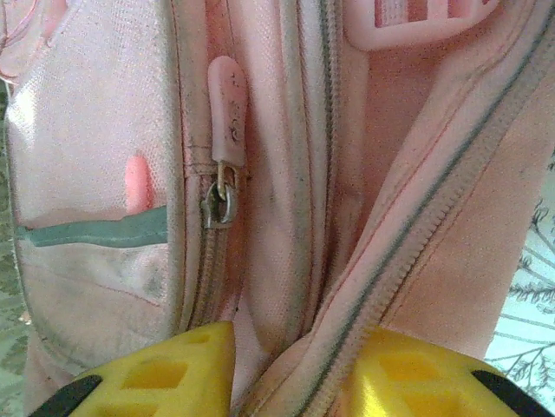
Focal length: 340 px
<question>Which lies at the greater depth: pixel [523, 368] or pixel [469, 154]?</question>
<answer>pixel [523, 368]</answer>
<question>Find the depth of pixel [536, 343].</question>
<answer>12.3 centimeters</answer>
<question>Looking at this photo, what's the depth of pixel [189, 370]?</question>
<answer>6.5 centimeters</answer>
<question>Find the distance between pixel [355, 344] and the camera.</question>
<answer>6.7 centimeters</answer>
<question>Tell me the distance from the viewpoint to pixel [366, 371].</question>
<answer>6.4 centimeters</answer>
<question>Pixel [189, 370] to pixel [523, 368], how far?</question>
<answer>12.9 centimeters</answer>
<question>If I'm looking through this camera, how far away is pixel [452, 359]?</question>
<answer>6.7 centimeters</answer>
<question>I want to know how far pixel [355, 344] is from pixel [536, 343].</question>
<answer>10.0 centimeters</answer>
